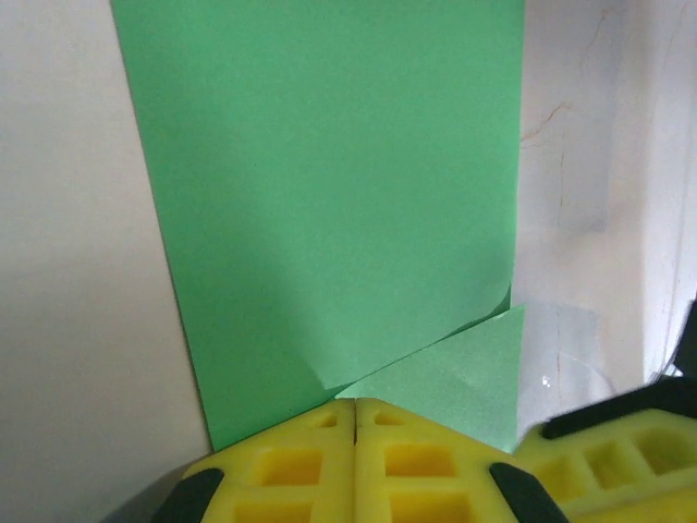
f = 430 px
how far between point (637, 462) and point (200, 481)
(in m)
0.089 m
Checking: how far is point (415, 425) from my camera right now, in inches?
3.0 in
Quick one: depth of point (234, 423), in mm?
74 mm
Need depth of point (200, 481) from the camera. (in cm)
6.2 cm
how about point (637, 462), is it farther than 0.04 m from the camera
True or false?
true
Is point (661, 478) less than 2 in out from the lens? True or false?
false
